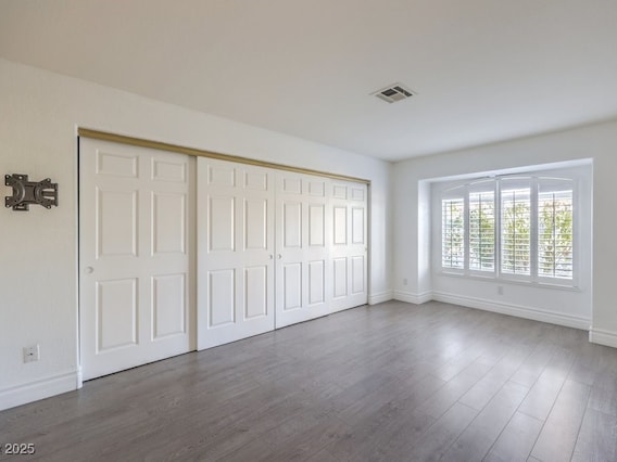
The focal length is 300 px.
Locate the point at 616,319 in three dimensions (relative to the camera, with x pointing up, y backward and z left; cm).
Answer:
(-102, -327, -356)

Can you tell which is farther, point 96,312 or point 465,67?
point 96,312

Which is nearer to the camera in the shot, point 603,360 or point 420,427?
point 420,427

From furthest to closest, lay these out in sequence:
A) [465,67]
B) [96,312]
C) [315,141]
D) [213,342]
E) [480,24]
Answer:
[315,141]
[213,342]
[96,312]
[465,67]
[480,24]

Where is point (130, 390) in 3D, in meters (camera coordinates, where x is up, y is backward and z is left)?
(-1.34, -2.53, 1.47)

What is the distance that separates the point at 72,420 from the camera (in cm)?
216

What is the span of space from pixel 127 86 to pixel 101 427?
2.71 meters

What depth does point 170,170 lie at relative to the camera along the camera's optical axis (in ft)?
10.4

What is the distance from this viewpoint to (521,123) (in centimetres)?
340

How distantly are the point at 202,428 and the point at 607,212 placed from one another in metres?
4.71

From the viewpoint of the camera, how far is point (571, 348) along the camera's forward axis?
3.23 meters

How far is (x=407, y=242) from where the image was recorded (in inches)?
211

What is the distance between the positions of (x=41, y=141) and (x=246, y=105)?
1.71m

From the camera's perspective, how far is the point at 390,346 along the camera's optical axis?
11.0 ft

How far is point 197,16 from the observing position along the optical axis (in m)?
1.81

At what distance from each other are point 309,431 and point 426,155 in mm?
4527

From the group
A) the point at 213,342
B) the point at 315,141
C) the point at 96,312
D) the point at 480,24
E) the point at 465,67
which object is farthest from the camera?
the point at 315,141

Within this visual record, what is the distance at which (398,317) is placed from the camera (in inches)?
175

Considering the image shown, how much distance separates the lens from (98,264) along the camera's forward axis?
2.76 metres

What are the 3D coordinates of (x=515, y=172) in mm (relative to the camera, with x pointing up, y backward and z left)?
(897, -4435, -3202)

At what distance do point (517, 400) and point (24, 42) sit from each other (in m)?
4.44

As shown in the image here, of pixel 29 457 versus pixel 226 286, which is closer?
pixel 29 457

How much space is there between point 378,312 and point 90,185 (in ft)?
13.2
